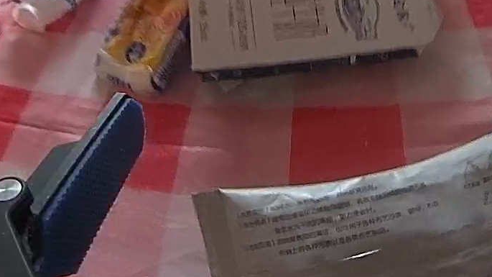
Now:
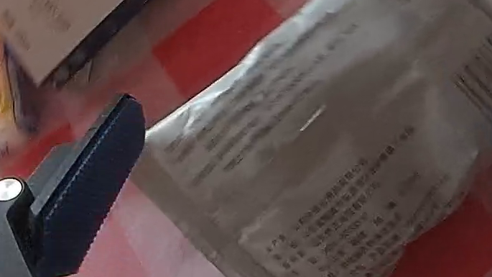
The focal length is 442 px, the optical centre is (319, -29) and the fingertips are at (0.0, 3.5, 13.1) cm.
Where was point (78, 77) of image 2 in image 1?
[223, 83]
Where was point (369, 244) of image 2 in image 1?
out of view
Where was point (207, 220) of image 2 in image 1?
out of view
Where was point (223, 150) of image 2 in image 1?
[285, 239]
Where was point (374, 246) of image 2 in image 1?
out of view
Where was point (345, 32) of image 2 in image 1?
[427, 204]
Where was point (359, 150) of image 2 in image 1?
out of view
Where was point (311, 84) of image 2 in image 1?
[380, 229]
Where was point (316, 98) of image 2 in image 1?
[378, 241]
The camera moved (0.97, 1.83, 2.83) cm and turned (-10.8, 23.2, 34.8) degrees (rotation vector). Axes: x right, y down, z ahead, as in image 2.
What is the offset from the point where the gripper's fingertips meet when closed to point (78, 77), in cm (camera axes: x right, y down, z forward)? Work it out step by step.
Same point in image 1: (223, 83)
Lens distortion: too large to triangulate
Depth by eye ≈ 19.2 cm
Right of the camera ≈ -12.0 cm
Down from the camera ≈ 5.3 cm
Offset = (right, down, depth) − fingertips = (-12.0, 5.3, 19.2) − (0.0, 3.5, 13.1) = (-12.0, 1.8, 6.1) cm
Between the fingers? no
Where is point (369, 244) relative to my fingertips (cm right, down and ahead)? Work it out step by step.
Same point in image 1: out of view, so can't triangulate
Depth by eye ≈ 11.2 cm
Right of the camera ≈ 1.5 cm
Down from the camera ≈ 8.1 cm
Offset = (right, down, depth) − fingertips = (1.5, 8.1, 11.2) − (0.0, 3.5, 13.1) = (1.5, 4.6, -1.9) cm
Between the fingers? no
